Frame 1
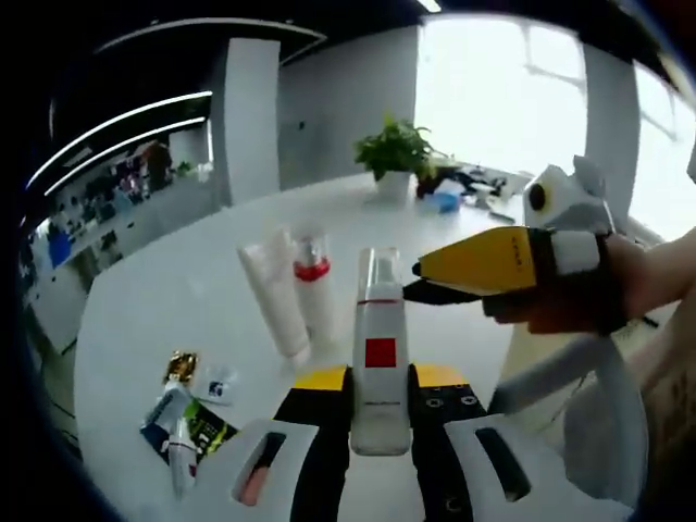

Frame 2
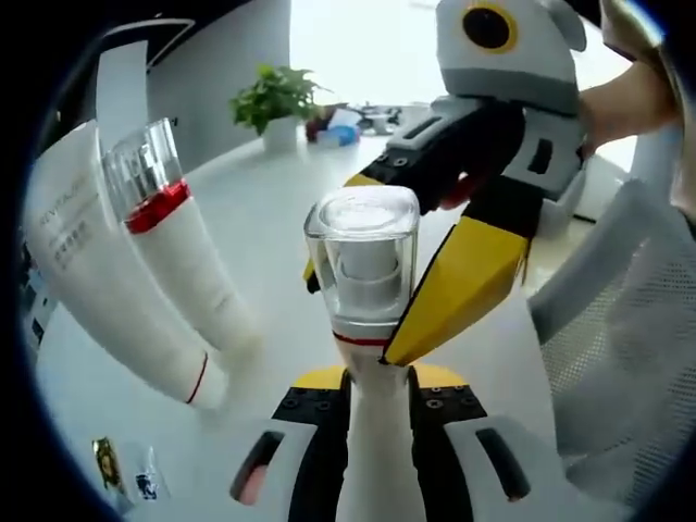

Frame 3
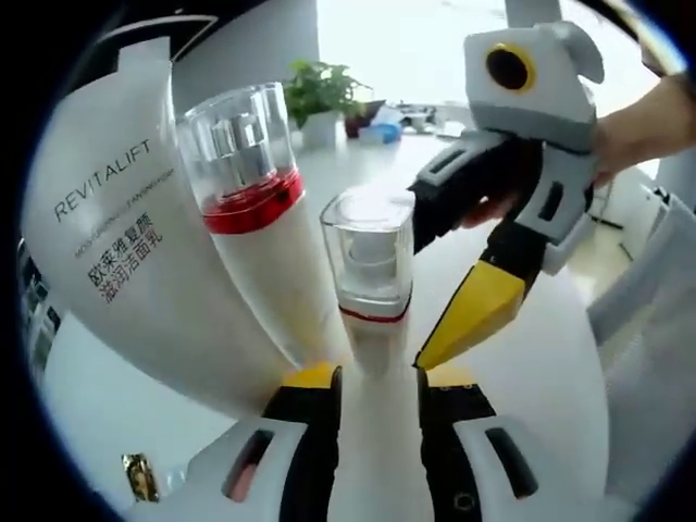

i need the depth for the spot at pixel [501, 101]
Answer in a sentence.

Looking through the camera, the spot at pixel [501, 101] is about 8.4 centimetres away.

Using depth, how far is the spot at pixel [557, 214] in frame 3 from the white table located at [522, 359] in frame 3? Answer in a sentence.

Between the spot at pixel [557, 214] in frame 3 and the white table located at [522, 359] in frame 3, the distance is 12.1 centimetres.

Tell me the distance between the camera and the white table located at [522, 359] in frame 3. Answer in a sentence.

The camera is separated from the white table located at [522, 359] in frame 3 by 13.9 centimetres.

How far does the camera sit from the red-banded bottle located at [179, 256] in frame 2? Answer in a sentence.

The red-banded bottle located at [179, 256] in frame 2 sits 8.8 centimetres from the camera.

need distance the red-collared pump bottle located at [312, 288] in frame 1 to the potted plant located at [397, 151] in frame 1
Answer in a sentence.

The actual distance between the red-collared pump bottle located at [312, 288] in frame 1 and the potted plant located at [397, 151] in frame 1 is close to 79.7 centimetres.

